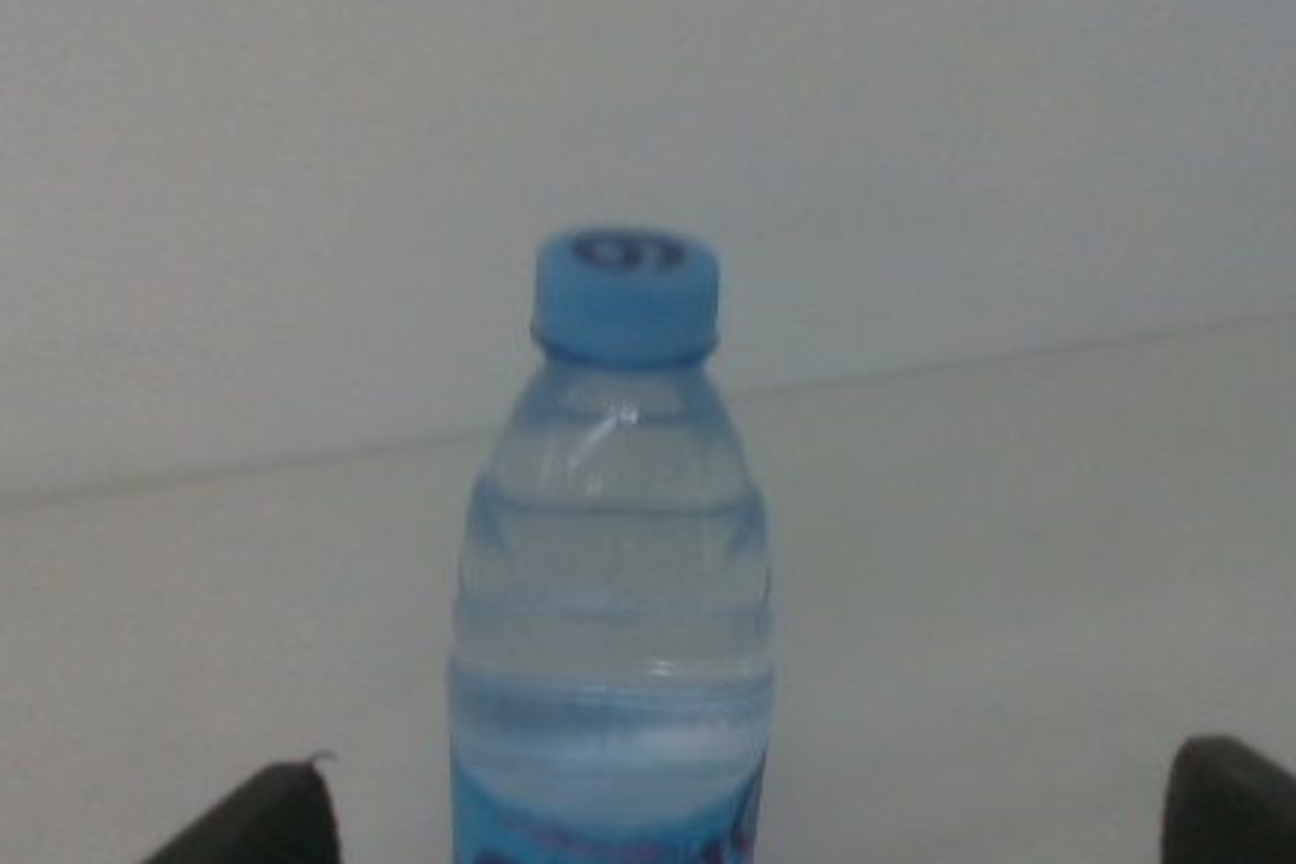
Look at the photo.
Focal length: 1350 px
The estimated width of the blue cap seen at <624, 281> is two centimetres.
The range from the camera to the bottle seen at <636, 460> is twenty-two centimetres.
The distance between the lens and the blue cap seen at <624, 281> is twenty-one centimetres.
